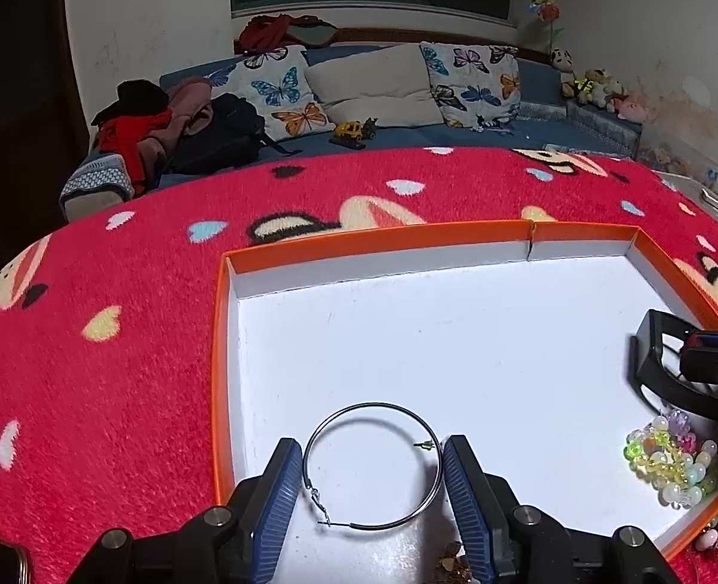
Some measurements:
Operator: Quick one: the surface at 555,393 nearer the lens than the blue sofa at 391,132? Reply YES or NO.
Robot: YES
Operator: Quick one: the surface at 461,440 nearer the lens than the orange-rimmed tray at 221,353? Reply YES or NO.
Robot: YES
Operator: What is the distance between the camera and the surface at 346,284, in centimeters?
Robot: 20.3 cm
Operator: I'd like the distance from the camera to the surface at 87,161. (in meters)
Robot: 0.921 m
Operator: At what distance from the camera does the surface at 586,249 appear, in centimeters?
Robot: 23.3 cm
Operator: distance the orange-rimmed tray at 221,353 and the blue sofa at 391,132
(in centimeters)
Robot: 150.0 cm
